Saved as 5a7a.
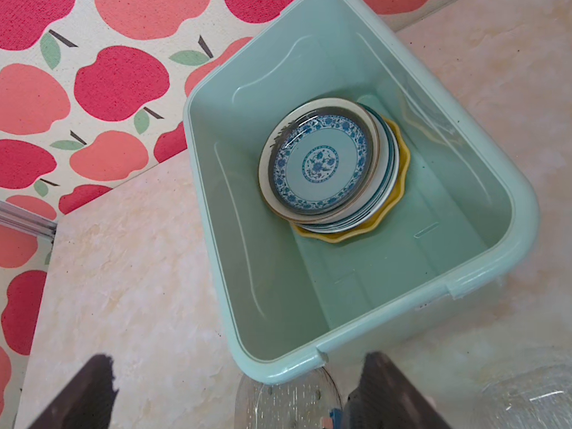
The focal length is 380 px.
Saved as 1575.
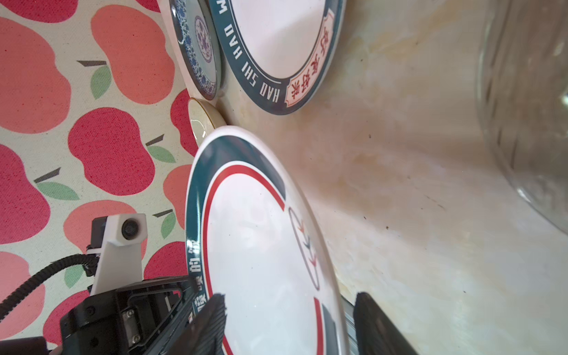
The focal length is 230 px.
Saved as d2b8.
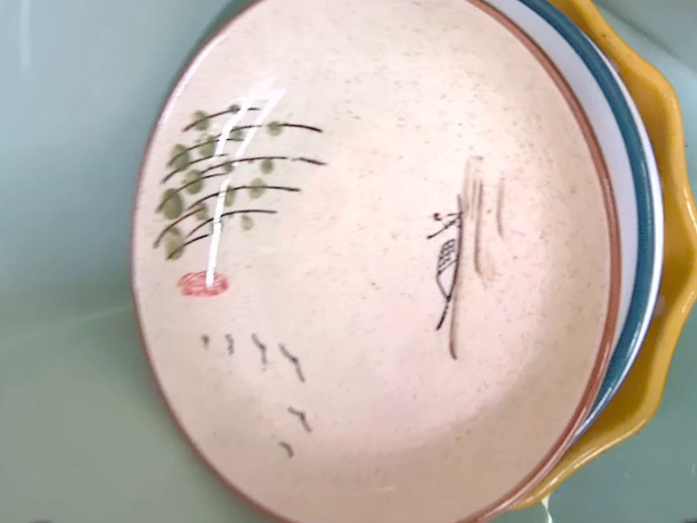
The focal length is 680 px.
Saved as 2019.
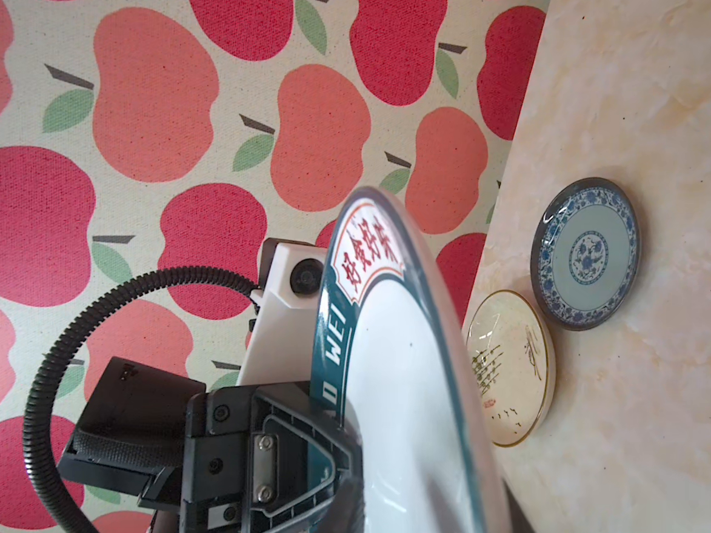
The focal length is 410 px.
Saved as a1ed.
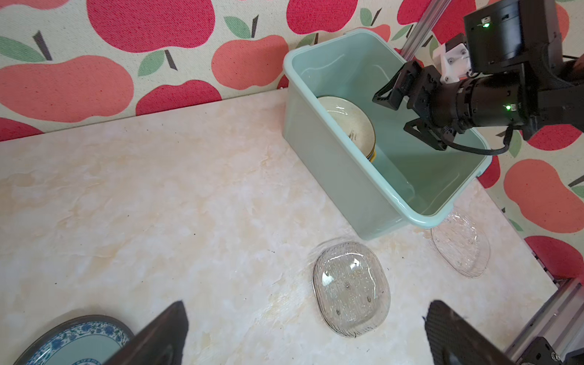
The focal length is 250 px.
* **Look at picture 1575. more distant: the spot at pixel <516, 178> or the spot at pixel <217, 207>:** spot at pixel <217, 207>
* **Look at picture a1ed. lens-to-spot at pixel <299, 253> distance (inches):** 19.0
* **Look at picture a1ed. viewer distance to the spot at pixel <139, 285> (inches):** 16.5
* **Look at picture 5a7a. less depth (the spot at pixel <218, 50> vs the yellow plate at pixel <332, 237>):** yellow plate at pixel <332, 237>
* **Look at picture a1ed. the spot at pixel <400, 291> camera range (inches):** 19.2
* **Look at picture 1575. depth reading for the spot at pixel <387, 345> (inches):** 2.6
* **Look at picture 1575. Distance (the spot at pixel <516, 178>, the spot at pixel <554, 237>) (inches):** 1.1
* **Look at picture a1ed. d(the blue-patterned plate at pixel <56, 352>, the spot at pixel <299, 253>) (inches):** 14.3
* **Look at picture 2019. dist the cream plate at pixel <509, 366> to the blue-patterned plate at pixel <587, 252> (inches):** 7.0
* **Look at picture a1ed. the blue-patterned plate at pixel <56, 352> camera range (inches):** 14.4
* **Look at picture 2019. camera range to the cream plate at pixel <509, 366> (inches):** 19.9
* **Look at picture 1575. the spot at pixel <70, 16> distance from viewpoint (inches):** 17.7
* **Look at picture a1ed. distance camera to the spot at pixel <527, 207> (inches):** 24.4
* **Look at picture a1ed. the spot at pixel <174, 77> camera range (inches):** 20.8
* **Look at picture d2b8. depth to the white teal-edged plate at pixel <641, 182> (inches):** 8.0
